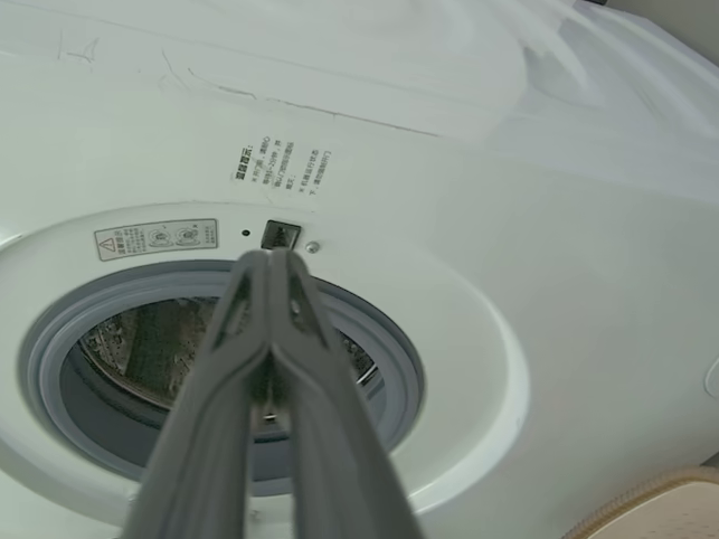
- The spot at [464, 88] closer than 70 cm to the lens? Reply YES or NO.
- YES
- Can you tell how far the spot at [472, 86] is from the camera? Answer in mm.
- 367 mm
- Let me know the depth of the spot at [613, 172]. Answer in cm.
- 33.0 cm
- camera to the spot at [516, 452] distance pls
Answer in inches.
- 20.7 in
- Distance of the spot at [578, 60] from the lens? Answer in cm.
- 50.9 cm
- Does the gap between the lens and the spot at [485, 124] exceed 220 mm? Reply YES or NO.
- YES
